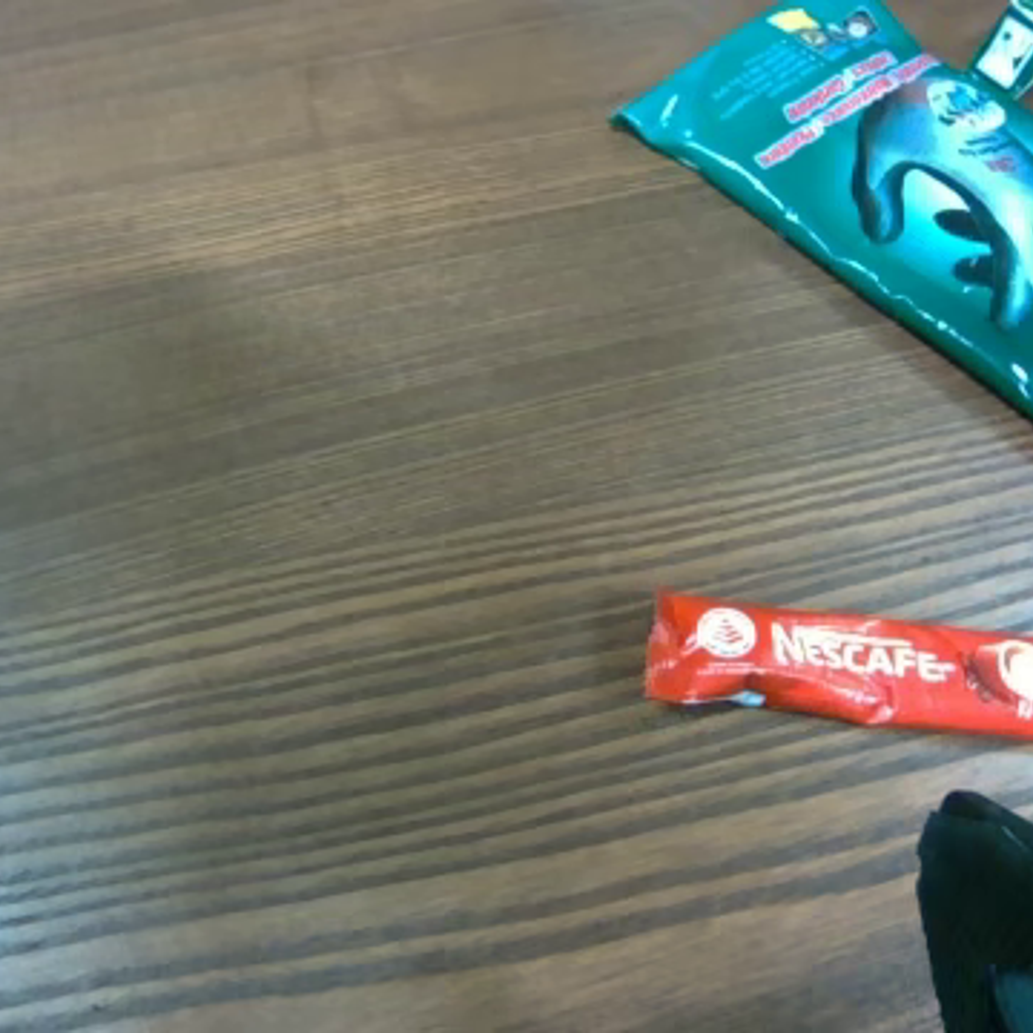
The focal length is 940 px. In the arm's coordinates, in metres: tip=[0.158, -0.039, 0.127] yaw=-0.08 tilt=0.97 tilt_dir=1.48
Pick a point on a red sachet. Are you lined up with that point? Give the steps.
Red sachet: at (856, 670)
Where the gripper would land if it went straight down: (430, 955)
Error right in the picture ≈ 0.112 m
Error up in the picture ≈ 0.069 m
Picture right, in the arm's axes = (cos(yaw), sin(yaw)) = (cos(-0.08), sin(-0.08)) = (0.997, -0.080)
Picture up, in the arm's axes = (-sin(yaw), cos(yaw)) = (0.080, 0.997)
Move = error right * picture right + error up * picture up = 0.112 * (0.997, -0.080) + 0.069 * (0.080, 0.997) = (0.117, 0.060) m
Goal = tip + move = (0.158, -0.039) + (0.117, 0.060) = (0.275, 0.021) m
Length of the move = sqrt(0.117^2 + 0.060^2) = 0.131 m
Lined up (within 0.02 m)? 0.131 >= 0.02, so no
